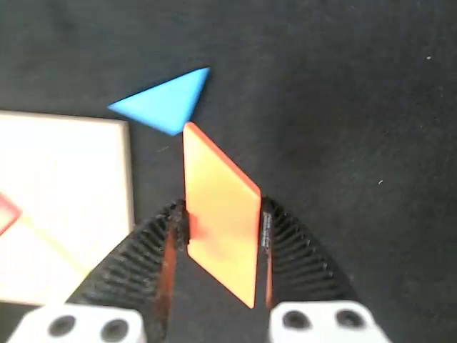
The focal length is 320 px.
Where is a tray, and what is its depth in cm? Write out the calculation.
Position in the image: (126, 172)
Edge pixels: (15, 208), (133, 208)
Size in the image = 133 − 15 = 118 px
Actual size ≈ 6.9 cm
Distance = focal length × actual size / size in the image = 320 × 6.9 / 118 = 18.7 cm
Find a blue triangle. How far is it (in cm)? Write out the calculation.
Position in the image: (163, 102)
Edge pixels: (158, 85), (177, 133)
Size in the image = √((177 − 158)² + (133 − 85)²) = 52 px
Actual size ≈ 2.5 cm
Distance = focal length × actual size / size in the image = 320 × 2.5 / 52 = 15.4 cm
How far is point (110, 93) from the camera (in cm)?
16.1
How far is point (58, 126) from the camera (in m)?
0.17
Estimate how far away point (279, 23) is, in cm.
14.5
